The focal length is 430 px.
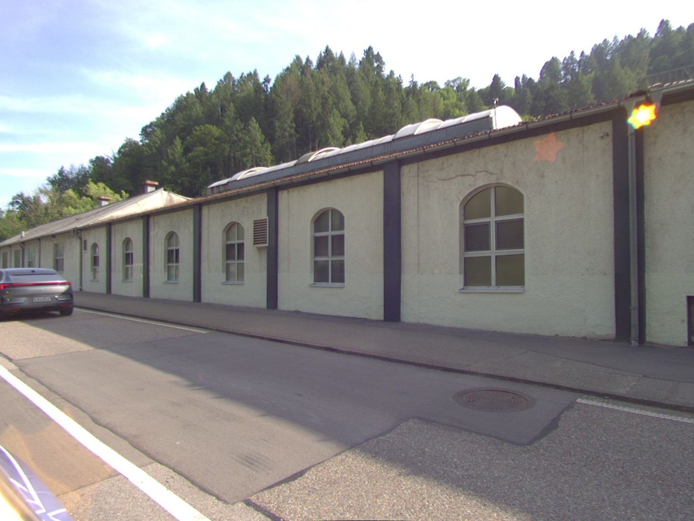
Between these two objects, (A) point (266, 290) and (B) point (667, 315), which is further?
(A) point (266, 290)

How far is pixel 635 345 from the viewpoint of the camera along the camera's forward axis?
276 inches

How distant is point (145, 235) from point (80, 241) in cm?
993

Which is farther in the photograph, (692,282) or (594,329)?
(594,329)

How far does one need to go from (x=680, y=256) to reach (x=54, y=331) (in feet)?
44.7

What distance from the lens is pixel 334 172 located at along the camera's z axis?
529 inches

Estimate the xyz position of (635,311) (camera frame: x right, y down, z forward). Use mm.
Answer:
(4811, 825, 7026)

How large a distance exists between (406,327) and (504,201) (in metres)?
3.57

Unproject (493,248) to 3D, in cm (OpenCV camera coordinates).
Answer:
(312, -24, 904)

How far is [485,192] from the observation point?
9237 mm

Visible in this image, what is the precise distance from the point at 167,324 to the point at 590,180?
10.6 meters

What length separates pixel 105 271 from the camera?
24.7m

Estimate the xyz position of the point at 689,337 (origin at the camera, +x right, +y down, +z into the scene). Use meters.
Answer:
(5.43, 1.19, 6.64)

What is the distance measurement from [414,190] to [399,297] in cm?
251

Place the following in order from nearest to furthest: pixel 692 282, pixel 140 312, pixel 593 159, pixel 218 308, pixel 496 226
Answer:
pixel 692 282 < pixel 593 159 < pixel 496 226 < pixel 140 312 < pixel 218 308

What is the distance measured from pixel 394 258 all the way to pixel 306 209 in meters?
3.75

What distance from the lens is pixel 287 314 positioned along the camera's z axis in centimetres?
1349

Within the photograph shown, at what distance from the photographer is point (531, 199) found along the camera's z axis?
838 cm

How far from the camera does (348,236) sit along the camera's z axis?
1180 centimetres

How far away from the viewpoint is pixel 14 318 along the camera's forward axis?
1141 cm

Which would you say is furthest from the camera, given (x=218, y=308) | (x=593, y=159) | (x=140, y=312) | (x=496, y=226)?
(x=218, y=308)

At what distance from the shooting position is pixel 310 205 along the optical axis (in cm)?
1292

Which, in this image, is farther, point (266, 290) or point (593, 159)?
point (266, 290)
